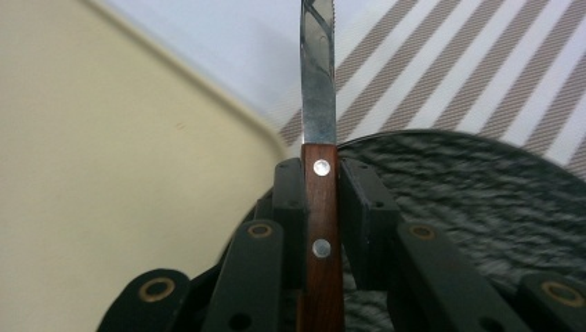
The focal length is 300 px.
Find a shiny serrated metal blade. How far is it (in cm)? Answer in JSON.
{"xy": [318, 86], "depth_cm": 11.0}
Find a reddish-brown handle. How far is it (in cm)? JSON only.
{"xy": [319, 317], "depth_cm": 8.4}
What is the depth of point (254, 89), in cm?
19.0
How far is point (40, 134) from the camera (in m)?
0.190
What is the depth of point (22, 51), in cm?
21.2
